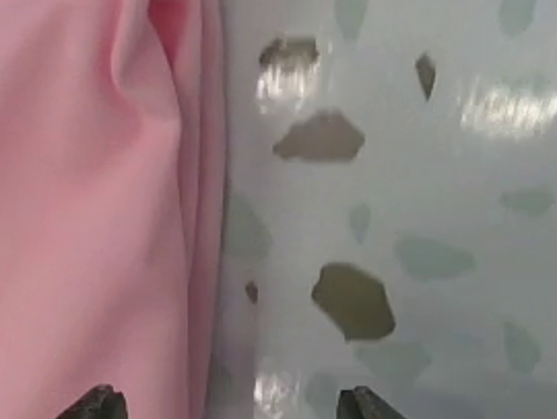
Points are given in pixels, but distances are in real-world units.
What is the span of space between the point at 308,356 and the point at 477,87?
0.07 m

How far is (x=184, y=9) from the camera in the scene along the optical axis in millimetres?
179

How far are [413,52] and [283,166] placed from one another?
1.50 inches

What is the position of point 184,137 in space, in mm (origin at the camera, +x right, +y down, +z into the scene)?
(-21, -15, 180)

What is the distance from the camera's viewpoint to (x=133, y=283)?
17.9 cm

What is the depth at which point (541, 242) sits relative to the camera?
0.17 metres

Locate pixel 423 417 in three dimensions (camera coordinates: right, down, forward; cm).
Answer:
(3.4, 4.8, 18.5)

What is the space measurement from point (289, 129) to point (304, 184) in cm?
1.3

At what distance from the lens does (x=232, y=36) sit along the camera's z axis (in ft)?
0.64

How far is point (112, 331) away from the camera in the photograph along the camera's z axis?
0.18 metres

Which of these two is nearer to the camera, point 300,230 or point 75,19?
point 75,19

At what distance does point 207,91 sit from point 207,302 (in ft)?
0.16

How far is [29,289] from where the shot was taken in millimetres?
186

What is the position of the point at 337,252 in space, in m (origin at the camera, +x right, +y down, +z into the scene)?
(0.014, 0.010, 0.190)

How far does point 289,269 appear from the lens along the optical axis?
0.19 meters

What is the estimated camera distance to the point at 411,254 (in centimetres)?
18.4

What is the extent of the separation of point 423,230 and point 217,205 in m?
0.05

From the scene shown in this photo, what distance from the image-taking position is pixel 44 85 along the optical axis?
17.7 centimetres
